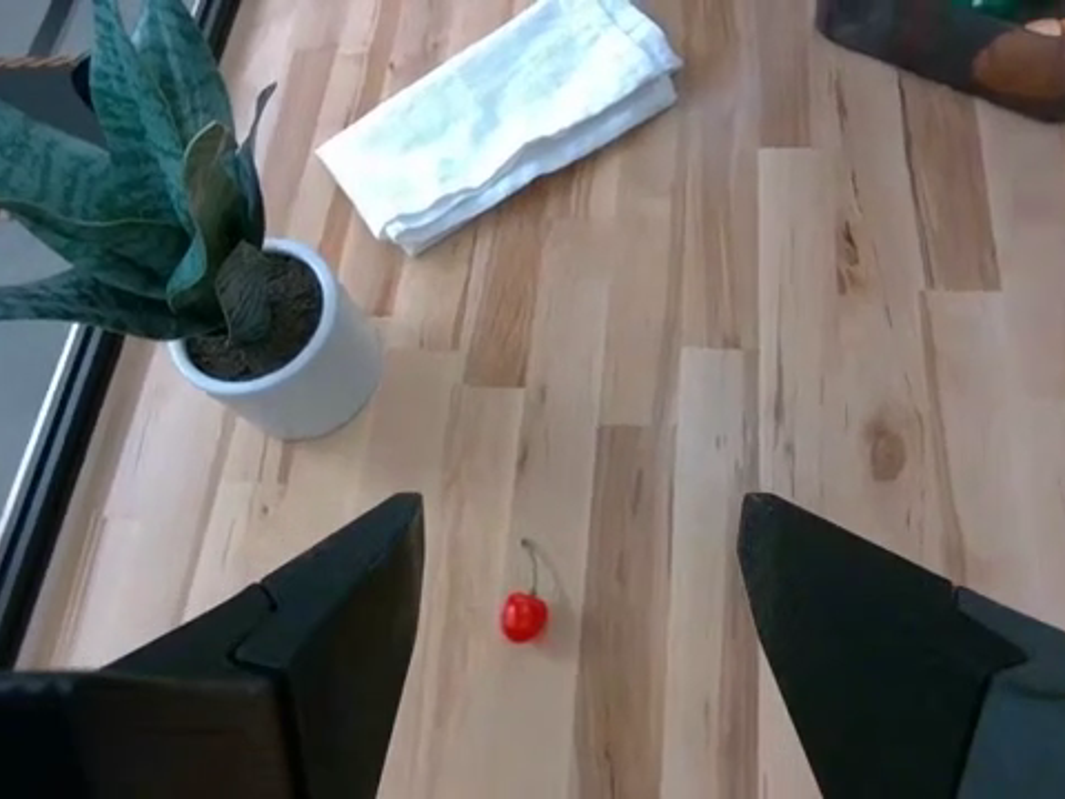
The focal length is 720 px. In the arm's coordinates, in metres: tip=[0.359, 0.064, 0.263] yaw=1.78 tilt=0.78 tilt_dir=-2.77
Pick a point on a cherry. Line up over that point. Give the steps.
Cherry: at (524, 615)
Where the gripper would land: (641, 666)
Error right in the picture ≈ -0.056 m
Error up in the picture ≈ 0.023 m
Picture right, in the arm's axes = (cos(yaw), sin(yaw)) = (cos(1.78), sin(1.78)) = (-0.208, 0.978)
Picture up, in the arm's axes = (-sin(yaw), cos(yaw)) = (-0.978, -0.208)
Move = error right × picture right + error up × picture up = -0.056 × (-0.208, 0.978) + 0.023 × (-0.978, -0.208) = (-0.011, -0.060) m
Target = tip + move = (0.359, 0.064) + (-0.011, -0.060) = (0.348, 0.004) m
Distance to move = √((-0.011)² + (-0.060)²) = 0.061 m
Lined up already (within 0.02 m)? 0.061 ≥ 0.02, so no
